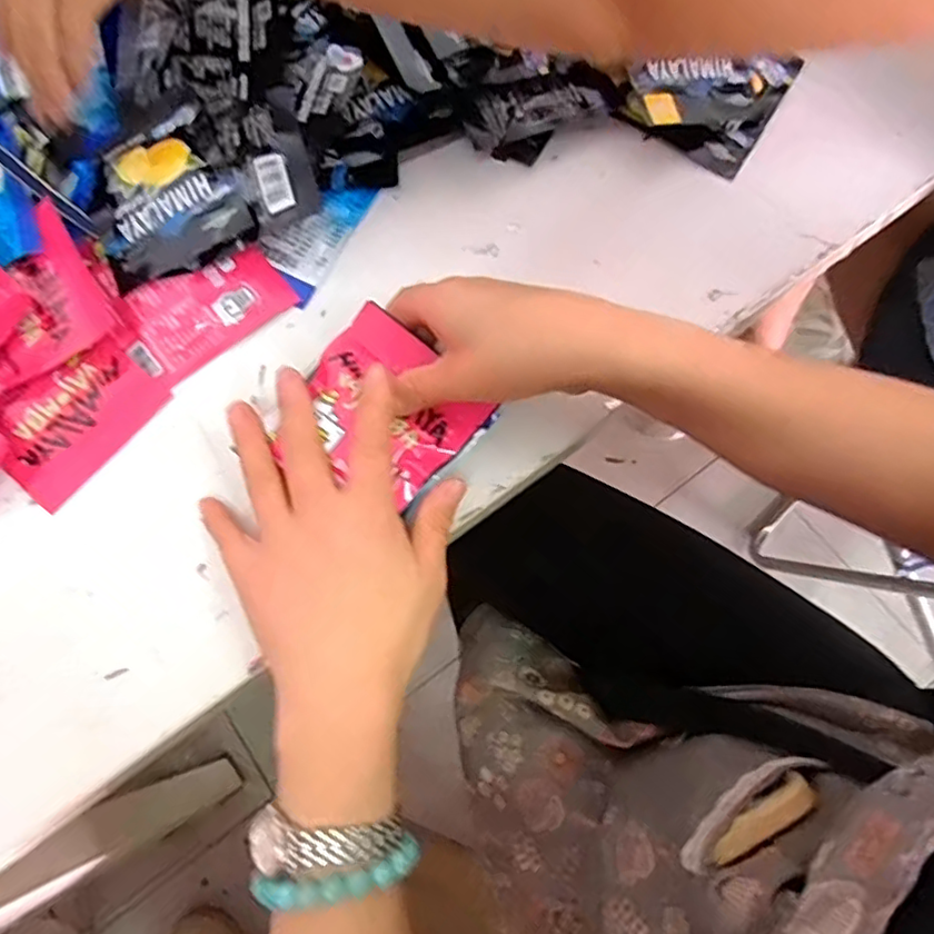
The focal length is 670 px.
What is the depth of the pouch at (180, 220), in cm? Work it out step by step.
Edges: (107, 257), (250, 192)
True size ≈ 9.1 cm
Size in the image = √((250 − 107)² + (257 − 192)²) = 157 px
Depth = focal length × true size ÷ size in the image = 670 × 9.1 ÷ 157 = 38.8 cm
